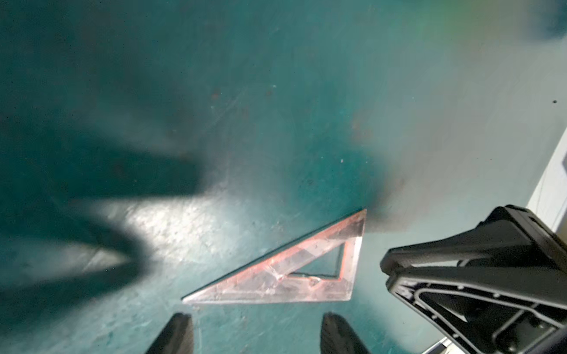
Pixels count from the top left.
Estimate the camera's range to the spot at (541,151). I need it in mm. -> ~487 mm
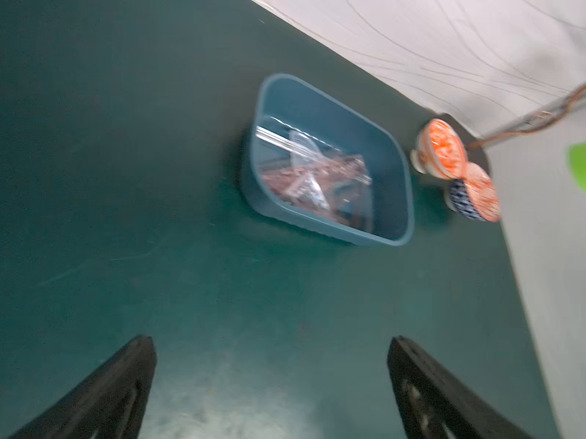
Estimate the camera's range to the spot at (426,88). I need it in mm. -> ~575 mm
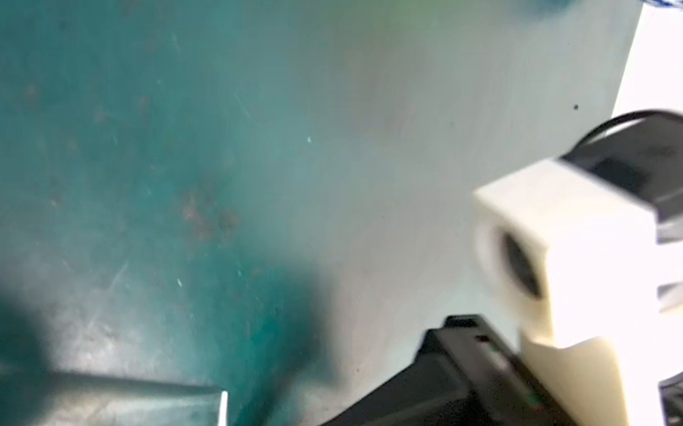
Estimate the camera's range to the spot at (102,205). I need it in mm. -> ~90 mm
